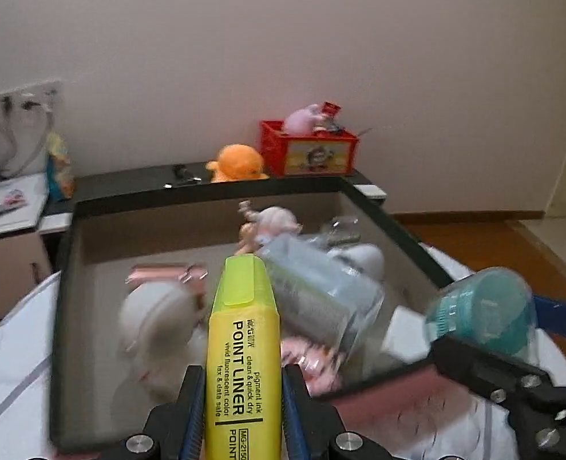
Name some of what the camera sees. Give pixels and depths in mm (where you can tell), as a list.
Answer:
- yellow highlighter (244, 395): 96 mm
- clear pack (323, 292)
- dark-rimmed open box (65, 275): 210 mm

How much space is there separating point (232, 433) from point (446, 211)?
227.0cm

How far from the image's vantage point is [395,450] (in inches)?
7.22

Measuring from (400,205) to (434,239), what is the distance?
0.28m

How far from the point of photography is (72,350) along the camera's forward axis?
177 millimetres

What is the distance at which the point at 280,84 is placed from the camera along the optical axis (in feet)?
4.28

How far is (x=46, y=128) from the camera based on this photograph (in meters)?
1.00

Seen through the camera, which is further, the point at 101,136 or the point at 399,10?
the point at 399,10

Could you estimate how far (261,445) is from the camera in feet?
0.28

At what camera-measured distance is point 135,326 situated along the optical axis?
0.17 meters

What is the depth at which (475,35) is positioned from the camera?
58.24 inches

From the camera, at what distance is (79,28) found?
35.48 inches

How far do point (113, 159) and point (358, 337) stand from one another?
4.046 ft

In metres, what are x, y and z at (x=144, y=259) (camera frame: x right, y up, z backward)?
(-0.128, -0.025, -0.310)

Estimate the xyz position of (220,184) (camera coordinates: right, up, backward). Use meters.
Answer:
(-0.059, 0.044, -0.334)

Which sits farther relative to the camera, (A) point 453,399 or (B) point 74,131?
(B) point 74,131

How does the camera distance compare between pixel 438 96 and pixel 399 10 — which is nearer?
pixel 399 10

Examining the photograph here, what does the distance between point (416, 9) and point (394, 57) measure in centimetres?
28.8
